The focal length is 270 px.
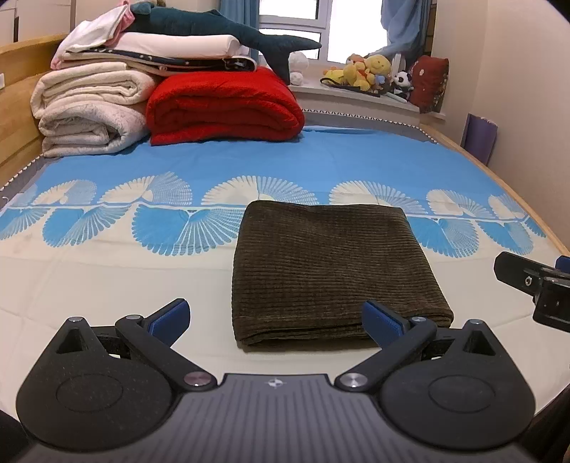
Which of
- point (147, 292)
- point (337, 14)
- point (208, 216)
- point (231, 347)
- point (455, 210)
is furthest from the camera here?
point (337, 14)

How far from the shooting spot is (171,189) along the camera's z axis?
636mm

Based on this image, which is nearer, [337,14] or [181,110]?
[181,110]

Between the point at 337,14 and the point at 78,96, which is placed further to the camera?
the point at 337,14

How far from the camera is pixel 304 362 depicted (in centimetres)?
31.8

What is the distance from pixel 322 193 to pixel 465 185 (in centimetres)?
60.7

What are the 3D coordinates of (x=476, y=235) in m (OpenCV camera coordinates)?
(0.531, -0.004, 0.572)

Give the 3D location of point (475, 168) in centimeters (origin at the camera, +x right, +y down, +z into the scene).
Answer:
(86.2, -30.4, 90.5)

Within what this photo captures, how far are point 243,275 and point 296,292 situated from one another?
0.08 meters

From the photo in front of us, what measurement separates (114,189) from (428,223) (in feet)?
2.77

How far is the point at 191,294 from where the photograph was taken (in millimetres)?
397

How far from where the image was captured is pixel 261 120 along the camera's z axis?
0.87 metres

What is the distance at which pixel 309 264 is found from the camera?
391 mm

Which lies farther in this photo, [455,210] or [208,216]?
[455,210]

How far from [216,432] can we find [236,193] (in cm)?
62.4

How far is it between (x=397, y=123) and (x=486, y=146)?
1.866ft

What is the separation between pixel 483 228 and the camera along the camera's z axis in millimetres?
602

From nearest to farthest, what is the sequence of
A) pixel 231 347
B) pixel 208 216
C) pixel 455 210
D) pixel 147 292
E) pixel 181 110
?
pixel 231 347, pixel 147 292, pixel 208 216, pixel 455 210, pixel 181 110

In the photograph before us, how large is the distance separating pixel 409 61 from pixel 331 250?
1.85m

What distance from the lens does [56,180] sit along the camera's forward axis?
26.27 inches

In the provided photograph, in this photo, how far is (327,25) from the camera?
1647 millimetres

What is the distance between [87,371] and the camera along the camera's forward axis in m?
0.05

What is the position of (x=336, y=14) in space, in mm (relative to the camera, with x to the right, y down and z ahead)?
(468, -1842, 1568)
